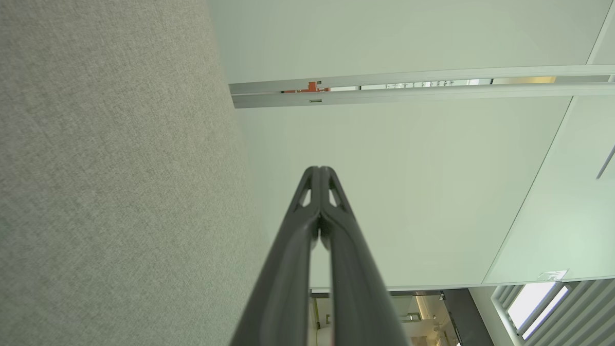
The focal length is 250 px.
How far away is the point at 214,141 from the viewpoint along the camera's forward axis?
317mm

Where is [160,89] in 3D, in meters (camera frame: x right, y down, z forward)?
(-0.128, -0.073, 0.216)

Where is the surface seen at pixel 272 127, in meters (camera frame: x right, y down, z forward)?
(-0.107, -0.141, 0.776)

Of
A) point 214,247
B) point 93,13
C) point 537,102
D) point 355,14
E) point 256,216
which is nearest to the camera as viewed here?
point 93,13

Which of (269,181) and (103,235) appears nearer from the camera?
(103,235)

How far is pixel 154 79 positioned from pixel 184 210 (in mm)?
124

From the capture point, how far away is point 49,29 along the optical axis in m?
0.13

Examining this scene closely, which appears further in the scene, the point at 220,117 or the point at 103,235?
the point at 220,117

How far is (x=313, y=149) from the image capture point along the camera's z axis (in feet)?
2.65

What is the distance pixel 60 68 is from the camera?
0.14m

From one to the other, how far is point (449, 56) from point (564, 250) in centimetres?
97.1

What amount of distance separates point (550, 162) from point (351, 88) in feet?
2.23

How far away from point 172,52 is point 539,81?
33.61 inches

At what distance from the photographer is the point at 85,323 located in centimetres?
15.4

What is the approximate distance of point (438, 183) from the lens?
84.0cm

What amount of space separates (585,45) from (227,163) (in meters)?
0.92

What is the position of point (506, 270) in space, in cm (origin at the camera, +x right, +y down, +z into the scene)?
(85.1, 41.9, 105.0)

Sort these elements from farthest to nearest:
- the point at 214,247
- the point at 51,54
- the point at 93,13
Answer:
the point at 214,247
the point at 93,13
the point at 51,54

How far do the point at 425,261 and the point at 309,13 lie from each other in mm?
1022

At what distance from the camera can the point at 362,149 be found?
2.608 feet

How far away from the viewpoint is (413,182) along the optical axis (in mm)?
848

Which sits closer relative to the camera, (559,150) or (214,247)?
(214,247)

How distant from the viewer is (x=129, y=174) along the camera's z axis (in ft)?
0.60
